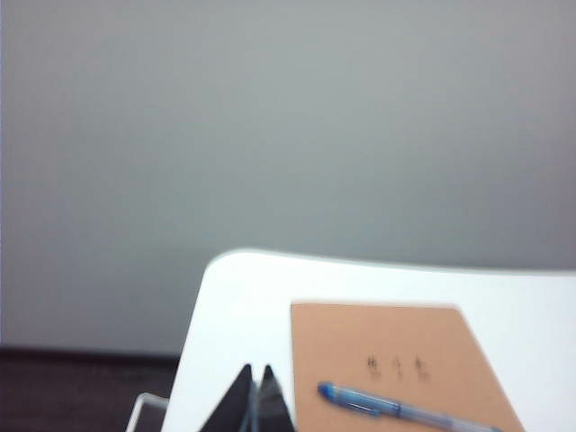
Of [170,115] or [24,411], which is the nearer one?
[170,115]

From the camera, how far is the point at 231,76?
0.719 meters

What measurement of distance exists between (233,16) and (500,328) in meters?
0.596

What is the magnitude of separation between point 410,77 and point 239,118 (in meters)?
0.313

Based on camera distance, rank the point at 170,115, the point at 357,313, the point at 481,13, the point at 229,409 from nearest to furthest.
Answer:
1. the point at 229,409
2. the point at 357,313
3. the point at 481,13
4. the point at 170,115

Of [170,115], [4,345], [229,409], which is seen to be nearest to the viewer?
[229,409]

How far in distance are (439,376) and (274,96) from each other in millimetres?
544

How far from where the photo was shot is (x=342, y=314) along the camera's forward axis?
421 mm

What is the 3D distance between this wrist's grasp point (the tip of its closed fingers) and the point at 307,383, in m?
0.273

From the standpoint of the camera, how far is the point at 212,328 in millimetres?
396

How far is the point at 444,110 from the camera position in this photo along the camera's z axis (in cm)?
74.4

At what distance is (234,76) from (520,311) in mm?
567

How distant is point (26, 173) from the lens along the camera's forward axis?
82.2 centimetres

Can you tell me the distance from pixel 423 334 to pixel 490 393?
0.076m

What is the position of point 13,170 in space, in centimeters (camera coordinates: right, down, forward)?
(-56.4, -9.3, 81.8)

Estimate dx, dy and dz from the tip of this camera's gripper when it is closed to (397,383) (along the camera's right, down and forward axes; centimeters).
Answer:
(9.6, 10.5, 25.7)

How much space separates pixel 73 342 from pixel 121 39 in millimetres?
805

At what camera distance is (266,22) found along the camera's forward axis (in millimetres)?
674

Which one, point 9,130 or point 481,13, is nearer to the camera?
point 481,13

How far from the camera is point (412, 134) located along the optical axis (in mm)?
769

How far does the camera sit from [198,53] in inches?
27.56

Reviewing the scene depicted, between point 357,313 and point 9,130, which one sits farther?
point 9,130

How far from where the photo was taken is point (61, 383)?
1.075m

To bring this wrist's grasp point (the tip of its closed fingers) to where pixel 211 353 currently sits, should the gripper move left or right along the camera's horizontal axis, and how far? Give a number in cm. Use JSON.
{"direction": "left", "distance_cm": 6.6}

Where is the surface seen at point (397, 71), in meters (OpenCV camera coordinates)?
(0.176, -0.252, 0.710)

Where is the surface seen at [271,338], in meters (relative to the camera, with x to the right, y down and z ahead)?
(-0.023, 0.116, 0.389)

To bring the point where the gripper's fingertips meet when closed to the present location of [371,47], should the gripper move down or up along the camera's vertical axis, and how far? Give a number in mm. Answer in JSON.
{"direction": "up", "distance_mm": 324}
